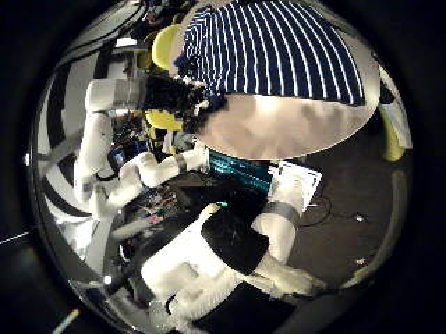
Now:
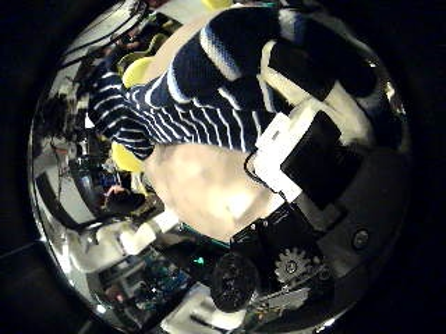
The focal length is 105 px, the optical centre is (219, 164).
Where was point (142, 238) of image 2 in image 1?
[164, 171]
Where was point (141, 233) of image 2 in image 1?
[164, 165]
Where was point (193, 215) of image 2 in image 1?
[222, 132]
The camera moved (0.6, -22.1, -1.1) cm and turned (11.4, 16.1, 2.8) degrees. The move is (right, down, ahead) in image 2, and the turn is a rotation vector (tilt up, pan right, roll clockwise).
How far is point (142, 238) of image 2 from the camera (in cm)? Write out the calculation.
In image 1: (164, 171)
Lens distortion: too large to triangulate
Estimated depth ≈ 33.7 cm
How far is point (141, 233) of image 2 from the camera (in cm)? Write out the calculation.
In image 1: (164, 165)
Lens distortion: too large to triangulate
Estimated depth ≈ 34.9 cm
